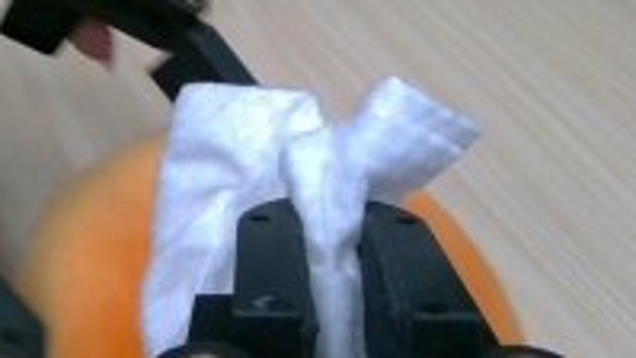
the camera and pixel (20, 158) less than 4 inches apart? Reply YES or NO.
NO
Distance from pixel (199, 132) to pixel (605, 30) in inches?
approx. 14.7 inches
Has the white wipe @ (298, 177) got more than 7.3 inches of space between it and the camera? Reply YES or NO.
NO
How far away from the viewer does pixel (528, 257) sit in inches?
approx. 11.6 inches
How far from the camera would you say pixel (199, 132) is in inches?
approx. 4.6 inches
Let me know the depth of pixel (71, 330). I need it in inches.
approx. 4.0 inches
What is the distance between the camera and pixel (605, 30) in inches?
approx. 16.9 inches
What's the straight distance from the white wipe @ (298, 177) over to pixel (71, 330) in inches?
approx. 1.6 inches
